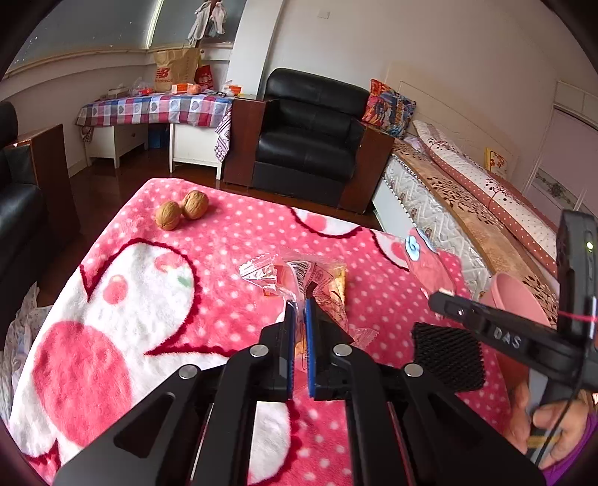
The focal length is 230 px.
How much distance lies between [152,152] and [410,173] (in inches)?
73.67

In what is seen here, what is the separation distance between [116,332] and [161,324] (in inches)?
1.75

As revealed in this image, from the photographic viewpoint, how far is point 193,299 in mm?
188

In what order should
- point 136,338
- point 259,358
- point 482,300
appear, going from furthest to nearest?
point 482,300
point 136,338
point 259,358

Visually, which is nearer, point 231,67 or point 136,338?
point 136,338

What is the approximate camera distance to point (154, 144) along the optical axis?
5.116 feet

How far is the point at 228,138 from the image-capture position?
1109 mm

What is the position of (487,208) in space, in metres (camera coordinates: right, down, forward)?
(0.787, -0.159, 0.720)

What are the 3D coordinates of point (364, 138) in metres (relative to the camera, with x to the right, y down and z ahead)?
(0.350, -0.584, 1.112)

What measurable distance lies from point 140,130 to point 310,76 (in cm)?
140.6

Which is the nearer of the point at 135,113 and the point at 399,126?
the point at 135,113

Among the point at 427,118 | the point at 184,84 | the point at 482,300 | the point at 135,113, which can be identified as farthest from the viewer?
the point at 427,118

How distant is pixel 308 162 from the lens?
3.922 ft

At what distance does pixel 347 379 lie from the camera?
2.66 inches

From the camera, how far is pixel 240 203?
29.8 cm

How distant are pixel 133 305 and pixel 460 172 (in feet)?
4.175

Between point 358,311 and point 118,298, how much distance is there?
23.6cm

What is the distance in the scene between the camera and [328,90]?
1.381 meters

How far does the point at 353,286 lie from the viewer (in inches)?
9.84

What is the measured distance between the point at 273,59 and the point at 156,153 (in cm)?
121.4

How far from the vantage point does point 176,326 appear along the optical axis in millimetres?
163

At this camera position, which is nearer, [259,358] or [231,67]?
[259,358]

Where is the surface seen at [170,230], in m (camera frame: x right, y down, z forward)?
(-0.154, -0.018, 0.242)
